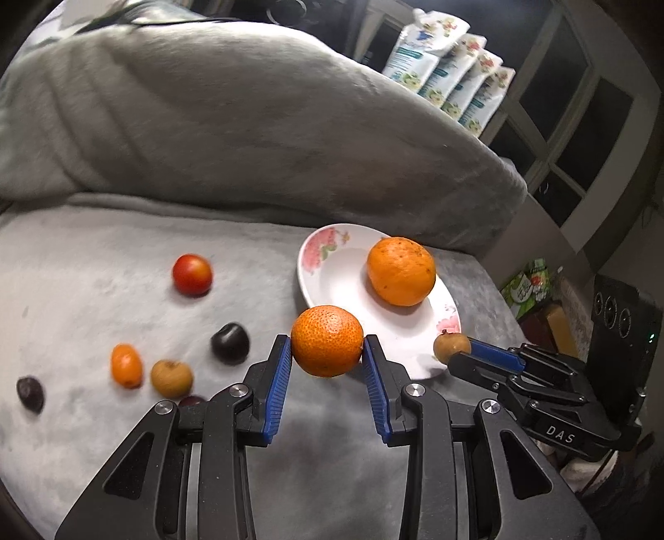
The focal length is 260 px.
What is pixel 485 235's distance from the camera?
0.414m

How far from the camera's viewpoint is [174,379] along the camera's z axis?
0.120 m

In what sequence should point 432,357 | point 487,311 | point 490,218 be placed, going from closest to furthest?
point 432,357 < point 487,311 < point 490,218

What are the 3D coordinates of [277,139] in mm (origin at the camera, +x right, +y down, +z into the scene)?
(-45, -121, 200)

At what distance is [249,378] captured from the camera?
0.087 meters

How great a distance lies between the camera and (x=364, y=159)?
0.795 ft

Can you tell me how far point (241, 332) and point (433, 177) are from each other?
0.286 meters

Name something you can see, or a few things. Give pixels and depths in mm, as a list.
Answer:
- tangerine (327,340): 109 mm

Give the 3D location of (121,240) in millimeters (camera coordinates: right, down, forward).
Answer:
(-190, -33, 178)

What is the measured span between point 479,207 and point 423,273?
0.782 feet

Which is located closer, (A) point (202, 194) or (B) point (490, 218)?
(A) point (202, 194)

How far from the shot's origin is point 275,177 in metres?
0.231

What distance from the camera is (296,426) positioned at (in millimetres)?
146

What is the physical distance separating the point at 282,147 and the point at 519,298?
79.3 centimetres

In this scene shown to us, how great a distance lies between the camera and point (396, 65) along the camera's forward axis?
0.332 meters

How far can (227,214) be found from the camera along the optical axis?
0.256m

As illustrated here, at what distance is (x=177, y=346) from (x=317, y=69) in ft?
0.794

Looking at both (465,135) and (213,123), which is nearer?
(213,123)
